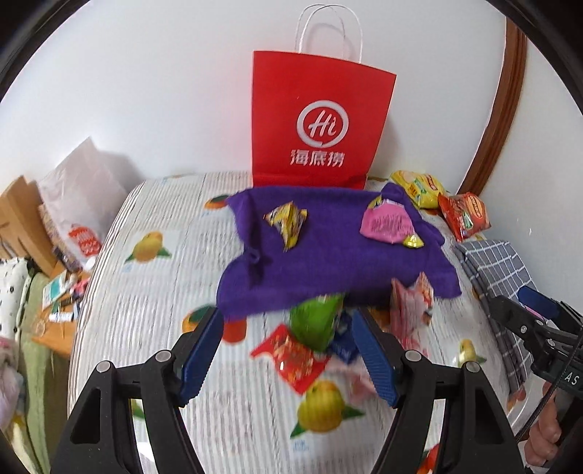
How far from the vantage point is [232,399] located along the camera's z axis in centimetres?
19.9

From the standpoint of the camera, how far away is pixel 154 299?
263 millimetres

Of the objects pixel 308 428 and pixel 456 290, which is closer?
pixel 308 428

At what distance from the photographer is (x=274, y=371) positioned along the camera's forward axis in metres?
0.225

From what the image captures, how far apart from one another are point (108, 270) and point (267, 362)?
29.0cm

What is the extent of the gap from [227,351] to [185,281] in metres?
0.116

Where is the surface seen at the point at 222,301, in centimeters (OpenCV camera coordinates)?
(-7.6, 5.6, 25.0)

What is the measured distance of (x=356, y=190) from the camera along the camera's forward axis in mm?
402

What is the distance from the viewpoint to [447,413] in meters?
0.054

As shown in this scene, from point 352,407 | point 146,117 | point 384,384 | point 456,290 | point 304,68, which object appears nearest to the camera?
point 384,384

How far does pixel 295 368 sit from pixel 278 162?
316 mm

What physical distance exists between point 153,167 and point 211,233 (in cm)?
26.7

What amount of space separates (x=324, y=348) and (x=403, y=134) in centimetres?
51.5

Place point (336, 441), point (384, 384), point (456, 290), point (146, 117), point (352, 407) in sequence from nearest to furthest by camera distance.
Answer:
point (384, 384) < point (336, 441) < point (352, 407) < point (456, 290) < point (146, 117)

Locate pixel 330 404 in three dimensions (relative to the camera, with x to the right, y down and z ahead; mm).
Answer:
(48, 167, 204)

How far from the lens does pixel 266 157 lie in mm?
354

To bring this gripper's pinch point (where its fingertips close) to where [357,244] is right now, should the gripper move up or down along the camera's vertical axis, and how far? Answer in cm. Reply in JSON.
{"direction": "up", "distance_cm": 4.9}

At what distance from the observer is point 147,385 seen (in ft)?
0.178

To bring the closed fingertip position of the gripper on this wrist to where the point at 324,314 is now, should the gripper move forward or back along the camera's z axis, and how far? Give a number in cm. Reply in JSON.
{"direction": "forward", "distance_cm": 8.2}

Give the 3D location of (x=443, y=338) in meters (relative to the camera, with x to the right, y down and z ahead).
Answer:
(0.233, 0.127, 0.258)

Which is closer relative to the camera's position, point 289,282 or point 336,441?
point 336,441

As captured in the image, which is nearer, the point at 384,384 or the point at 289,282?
the point at 384,384

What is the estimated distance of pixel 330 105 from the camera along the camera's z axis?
28.3 centimetres

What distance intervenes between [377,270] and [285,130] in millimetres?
261

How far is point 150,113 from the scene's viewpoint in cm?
33.2

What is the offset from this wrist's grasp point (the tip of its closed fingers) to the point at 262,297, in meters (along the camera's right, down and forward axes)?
(-0.029, 0.016, 0.120)

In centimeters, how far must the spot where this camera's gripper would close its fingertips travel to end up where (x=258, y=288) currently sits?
12.8
